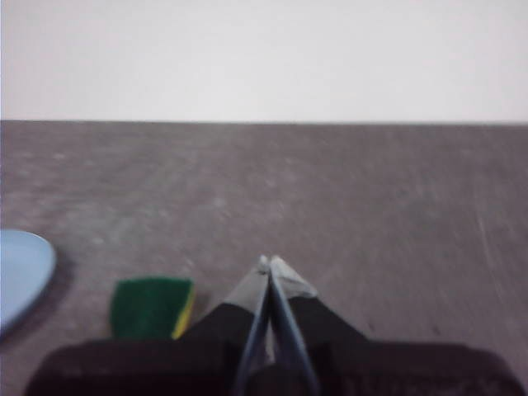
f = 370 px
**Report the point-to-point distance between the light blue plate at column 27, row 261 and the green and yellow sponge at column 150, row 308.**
19.3 cm.

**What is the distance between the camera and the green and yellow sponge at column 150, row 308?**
30.7 cm.

